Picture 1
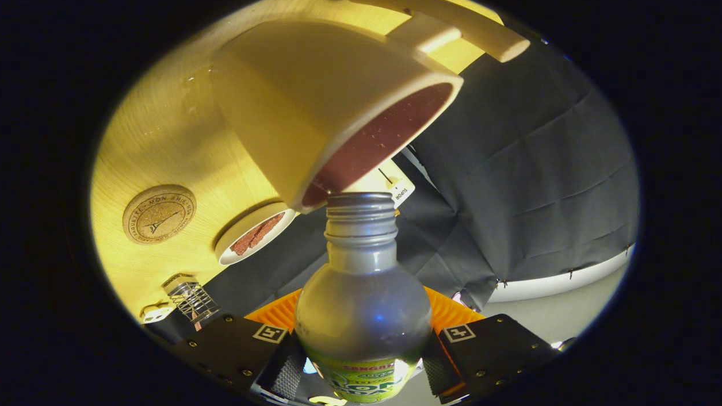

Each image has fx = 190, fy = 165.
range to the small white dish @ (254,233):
330 millimeters
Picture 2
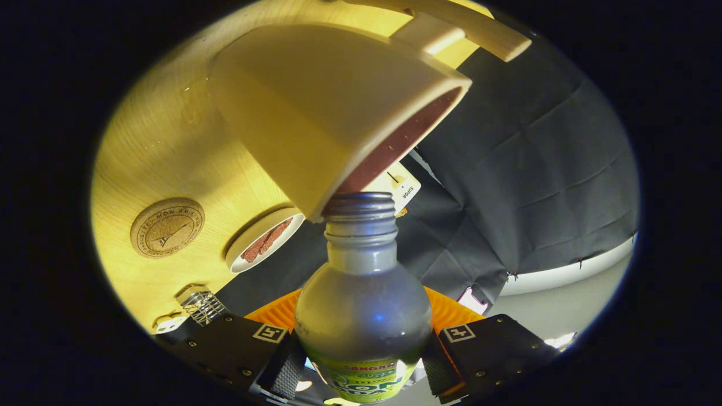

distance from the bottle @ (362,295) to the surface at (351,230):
30 millimeters
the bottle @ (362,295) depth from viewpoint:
65 millimeters
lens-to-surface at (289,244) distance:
618 millimeters
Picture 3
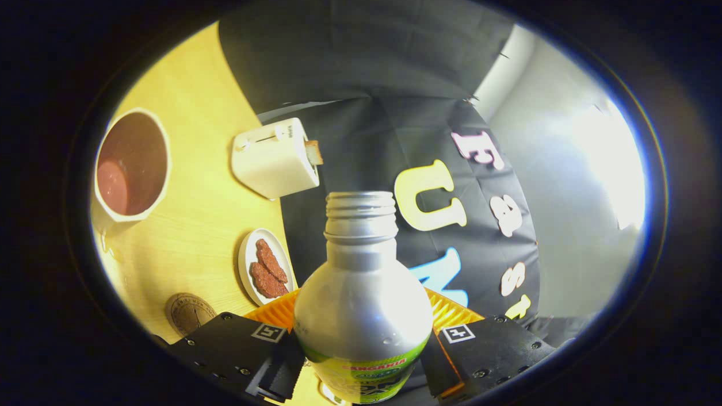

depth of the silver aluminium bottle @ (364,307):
62 millimeters
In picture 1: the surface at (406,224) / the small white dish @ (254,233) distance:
667 millimeters
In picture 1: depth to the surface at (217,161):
135 millimeters
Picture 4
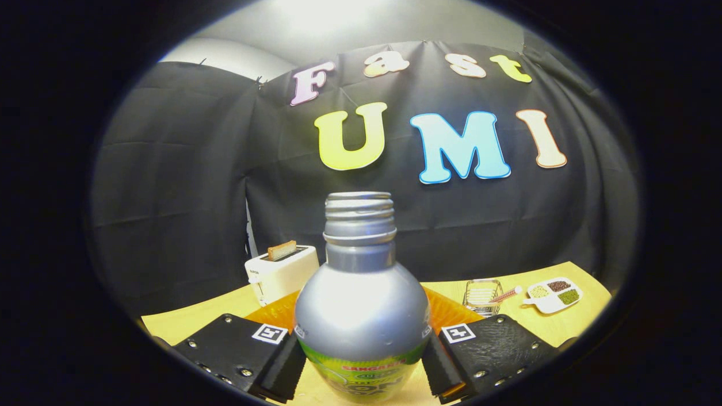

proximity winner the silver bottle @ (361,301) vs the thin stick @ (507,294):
the silver bottle
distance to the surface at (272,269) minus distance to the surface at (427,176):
-227 millimeters
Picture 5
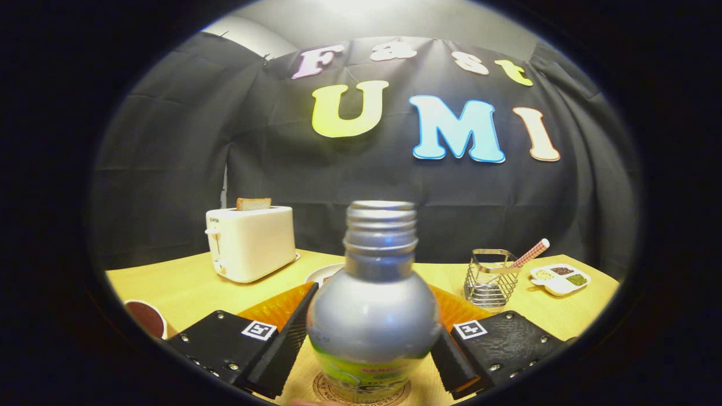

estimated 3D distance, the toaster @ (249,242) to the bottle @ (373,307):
337 millimeters
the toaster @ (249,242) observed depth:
315 millimeters
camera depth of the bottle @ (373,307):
64 millimeters
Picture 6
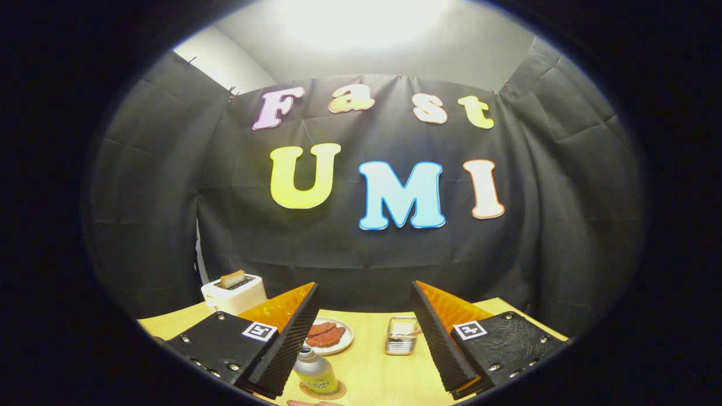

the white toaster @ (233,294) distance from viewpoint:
354 millimeters
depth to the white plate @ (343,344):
336 millimeters
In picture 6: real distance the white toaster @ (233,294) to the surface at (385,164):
723 millimeters
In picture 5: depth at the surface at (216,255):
293 millimeters
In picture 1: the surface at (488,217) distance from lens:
904 millimeters
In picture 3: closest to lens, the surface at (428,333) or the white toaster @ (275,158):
the surface at (428,333)
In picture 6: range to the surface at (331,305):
646 millimeters
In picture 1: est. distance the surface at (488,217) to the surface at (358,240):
1111 millimeters
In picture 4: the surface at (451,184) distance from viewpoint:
568 millimeters
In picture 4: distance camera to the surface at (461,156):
555 millimeters
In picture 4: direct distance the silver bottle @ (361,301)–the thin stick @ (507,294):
268 millimeters
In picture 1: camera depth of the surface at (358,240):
73 millimeters
